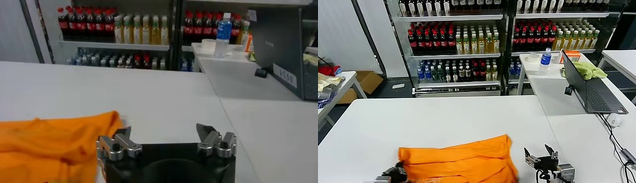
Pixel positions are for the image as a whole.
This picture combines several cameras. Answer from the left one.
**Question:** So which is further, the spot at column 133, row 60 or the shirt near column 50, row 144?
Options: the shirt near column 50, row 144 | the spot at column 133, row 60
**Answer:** the spot at column 133, row 60

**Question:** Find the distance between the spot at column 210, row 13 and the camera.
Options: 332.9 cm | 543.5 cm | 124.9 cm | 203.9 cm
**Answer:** 124.9 cm

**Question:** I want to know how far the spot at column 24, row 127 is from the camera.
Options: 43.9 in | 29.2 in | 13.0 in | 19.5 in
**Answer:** 13.0 in

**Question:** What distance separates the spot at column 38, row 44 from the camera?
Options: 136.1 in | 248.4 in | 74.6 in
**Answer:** 74.6 in

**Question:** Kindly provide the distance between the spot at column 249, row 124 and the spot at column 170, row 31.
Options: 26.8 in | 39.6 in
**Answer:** 39.6 in

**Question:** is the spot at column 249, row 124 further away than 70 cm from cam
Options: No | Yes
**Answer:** No

